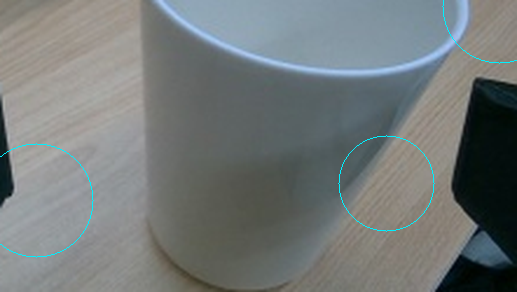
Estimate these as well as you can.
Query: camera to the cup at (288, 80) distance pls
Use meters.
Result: About 0.094 meters
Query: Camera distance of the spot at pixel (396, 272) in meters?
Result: About 0.187 meters
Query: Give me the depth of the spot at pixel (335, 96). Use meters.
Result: About 0.098 meters
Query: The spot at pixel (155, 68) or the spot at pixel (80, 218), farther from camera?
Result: The spot at pixel (80, 218)
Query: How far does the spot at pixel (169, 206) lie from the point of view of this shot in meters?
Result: About 0.147 meters
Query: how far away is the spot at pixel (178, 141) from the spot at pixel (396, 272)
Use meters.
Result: About 0.104 meters
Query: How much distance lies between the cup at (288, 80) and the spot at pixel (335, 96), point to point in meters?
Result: About 0.010 meters
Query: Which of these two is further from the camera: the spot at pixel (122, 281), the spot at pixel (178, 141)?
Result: The spot at pixel (122, 281)
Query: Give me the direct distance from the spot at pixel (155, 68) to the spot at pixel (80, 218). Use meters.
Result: About 0.087 meters
